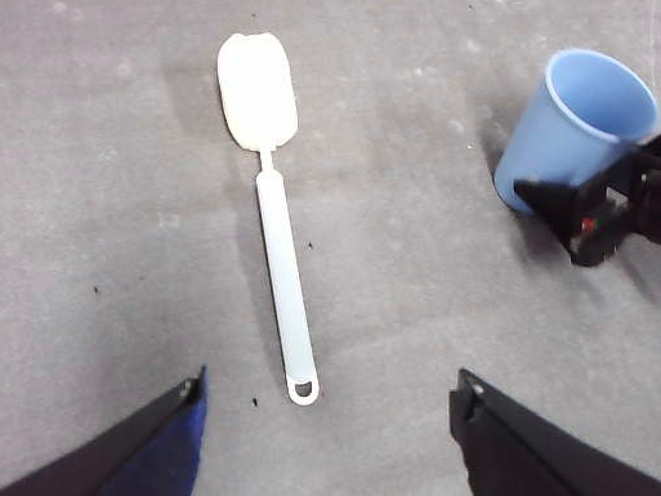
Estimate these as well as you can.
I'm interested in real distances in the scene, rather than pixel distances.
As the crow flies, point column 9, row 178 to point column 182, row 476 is 14.2 in.
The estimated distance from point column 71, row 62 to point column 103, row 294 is 8.2 in.
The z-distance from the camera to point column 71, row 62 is 18.5 in.
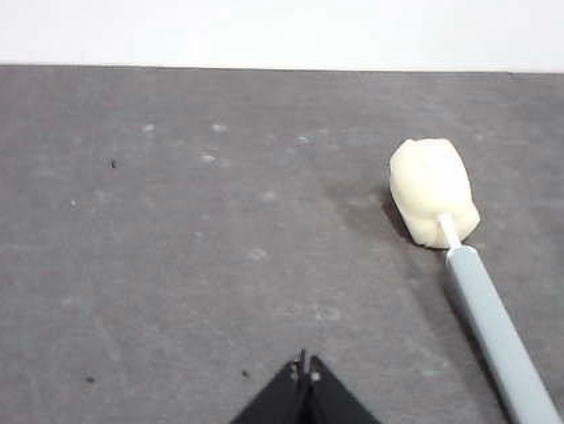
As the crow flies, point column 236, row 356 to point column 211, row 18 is 20.1 in.
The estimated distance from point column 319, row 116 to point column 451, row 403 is 15.7 in.
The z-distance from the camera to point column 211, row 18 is 28.3 in.
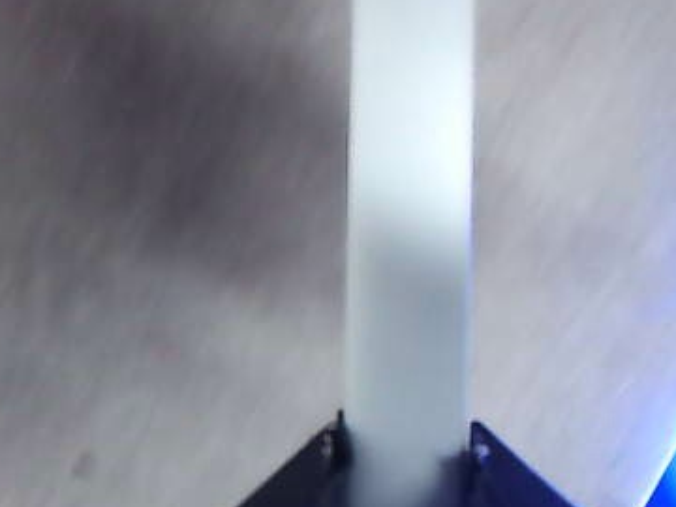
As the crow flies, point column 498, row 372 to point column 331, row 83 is 3.9 in.
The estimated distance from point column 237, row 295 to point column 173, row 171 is 1.6 in.
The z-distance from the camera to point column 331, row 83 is 10.0 in.
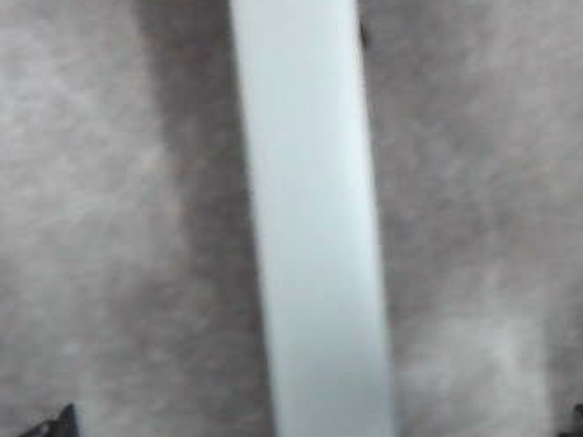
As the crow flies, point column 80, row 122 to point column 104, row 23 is 0.7 in.
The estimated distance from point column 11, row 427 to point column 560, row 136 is 4.2 in.
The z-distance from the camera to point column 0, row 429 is 5.3 in.
